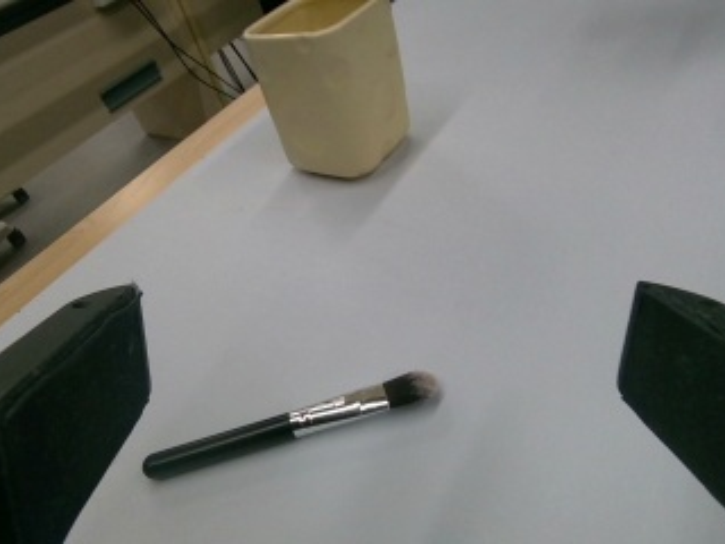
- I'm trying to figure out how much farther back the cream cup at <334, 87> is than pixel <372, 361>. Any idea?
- Depth difference is 0.061 m.
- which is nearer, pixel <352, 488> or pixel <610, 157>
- Pretty sure it's pixel <352, 488>.
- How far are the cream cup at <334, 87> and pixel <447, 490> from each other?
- 0.238 m
